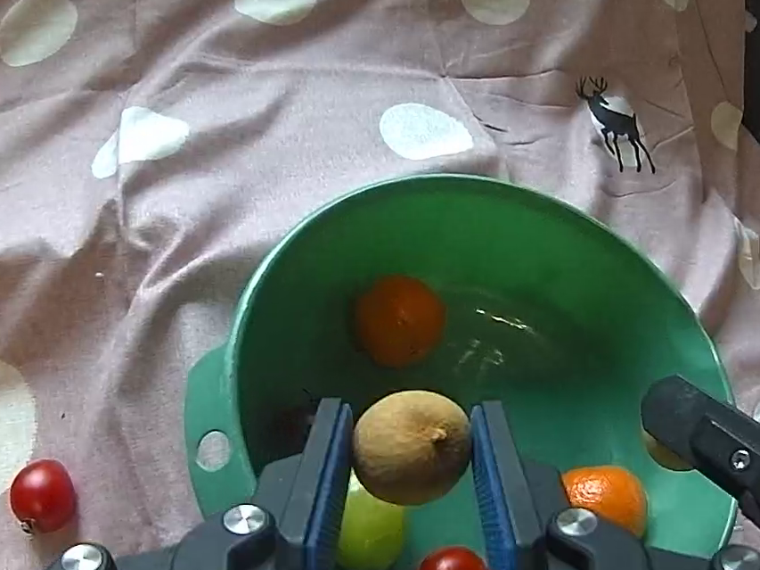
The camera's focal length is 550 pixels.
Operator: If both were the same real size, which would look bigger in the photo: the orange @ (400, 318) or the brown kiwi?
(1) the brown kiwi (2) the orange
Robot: 1
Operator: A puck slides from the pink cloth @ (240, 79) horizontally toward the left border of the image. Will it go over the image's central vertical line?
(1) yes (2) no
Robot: 2
